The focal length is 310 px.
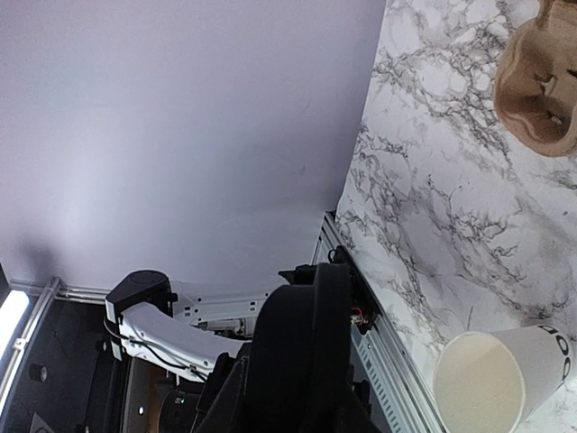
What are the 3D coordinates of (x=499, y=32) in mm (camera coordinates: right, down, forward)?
(245, -202, 246)

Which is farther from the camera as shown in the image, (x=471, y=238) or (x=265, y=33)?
(x=265, y=33)

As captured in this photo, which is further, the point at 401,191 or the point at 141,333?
the point at 401,191

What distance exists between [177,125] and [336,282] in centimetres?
59.1

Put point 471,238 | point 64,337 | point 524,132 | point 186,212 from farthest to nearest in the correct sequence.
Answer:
1. point 64,337
2. point 186,212
3. point 471,238
4. point 524,132

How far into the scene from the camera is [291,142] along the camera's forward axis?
0.65m

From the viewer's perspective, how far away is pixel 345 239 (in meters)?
0.64

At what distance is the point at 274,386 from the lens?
66 mm

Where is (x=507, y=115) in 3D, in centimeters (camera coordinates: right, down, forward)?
(19.3, -8.4, 20.7)

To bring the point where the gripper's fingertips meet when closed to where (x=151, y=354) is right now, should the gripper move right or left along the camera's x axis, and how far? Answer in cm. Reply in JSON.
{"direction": "left", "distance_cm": 15.4}

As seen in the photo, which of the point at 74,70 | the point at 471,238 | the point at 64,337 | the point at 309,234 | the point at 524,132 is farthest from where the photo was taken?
the point at 64,337

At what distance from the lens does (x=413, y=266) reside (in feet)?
1.34

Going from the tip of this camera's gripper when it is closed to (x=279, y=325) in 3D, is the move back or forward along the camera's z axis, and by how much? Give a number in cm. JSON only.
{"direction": "back", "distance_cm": 1.7}

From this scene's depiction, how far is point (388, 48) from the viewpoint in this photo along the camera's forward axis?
0.48 meters

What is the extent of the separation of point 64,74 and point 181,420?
24.90 inches

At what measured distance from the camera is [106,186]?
61.4 centimetres

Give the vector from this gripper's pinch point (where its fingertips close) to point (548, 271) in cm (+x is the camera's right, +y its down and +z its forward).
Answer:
(23.8, -0.1, 11.0)

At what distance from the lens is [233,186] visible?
67.7 cm

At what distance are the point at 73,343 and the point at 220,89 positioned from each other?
5029 mm

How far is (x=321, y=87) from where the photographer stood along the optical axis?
600 mm

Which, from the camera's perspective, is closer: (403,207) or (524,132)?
(524,132)

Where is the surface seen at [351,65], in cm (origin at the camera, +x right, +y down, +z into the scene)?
(14.5, -30.7, 58.4)

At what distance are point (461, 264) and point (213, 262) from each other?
592mm

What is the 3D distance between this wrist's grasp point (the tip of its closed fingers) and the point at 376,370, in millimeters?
458

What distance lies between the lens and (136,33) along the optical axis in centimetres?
47.8

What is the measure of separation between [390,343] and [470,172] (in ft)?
0.93

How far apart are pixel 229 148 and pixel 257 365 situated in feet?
1.96
